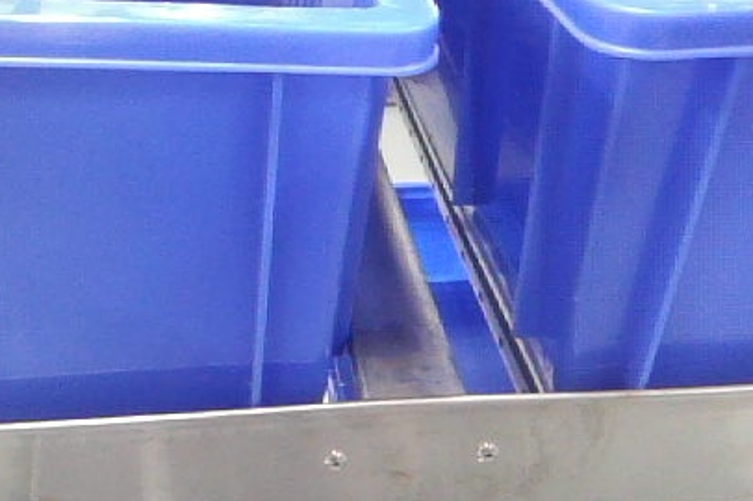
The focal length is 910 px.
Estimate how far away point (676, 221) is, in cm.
30.5
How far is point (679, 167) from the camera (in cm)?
29.7
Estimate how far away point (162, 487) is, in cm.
34.3
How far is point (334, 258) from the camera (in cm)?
31.1
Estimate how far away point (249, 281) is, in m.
0.314
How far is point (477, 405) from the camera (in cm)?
33.4
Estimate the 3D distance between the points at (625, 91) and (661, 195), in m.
0.043
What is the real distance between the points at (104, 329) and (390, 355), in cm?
11.1
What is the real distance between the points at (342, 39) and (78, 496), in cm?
20.0
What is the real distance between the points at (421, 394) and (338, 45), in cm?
14.4
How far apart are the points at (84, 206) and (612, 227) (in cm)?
17.7
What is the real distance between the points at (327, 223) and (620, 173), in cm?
9.7
